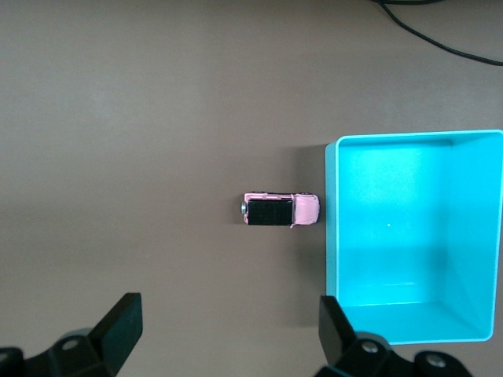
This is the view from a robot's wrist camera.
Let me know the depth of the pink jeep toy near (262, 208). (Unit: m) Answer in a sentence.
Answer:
The camera sees the pink jeep toy near (262, 208) at a depth of 0.485 m.
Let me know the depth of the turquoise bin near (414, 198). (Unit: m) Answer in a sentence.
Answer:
The camera sees the turquoise bin near (414, 198) at a depth of 0.536 m.
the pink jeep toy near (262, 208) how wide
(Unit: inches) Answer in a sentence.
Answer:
The breadth of the pink jeep toy near (262, 208) is about 2.0 in.
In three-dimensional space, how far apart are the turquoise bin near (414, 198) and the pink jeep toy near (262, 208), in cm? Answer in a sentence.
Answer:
The distance of the turquoise bin near (414, 198) from the pink jeep toy near (262, 208) is about 27.6 cm.
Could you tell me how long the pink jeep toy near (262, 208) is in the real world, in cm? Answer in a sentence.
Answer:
Measured along its longest side, the pink jeep toy near (262, 208) is about 12.8 cm.
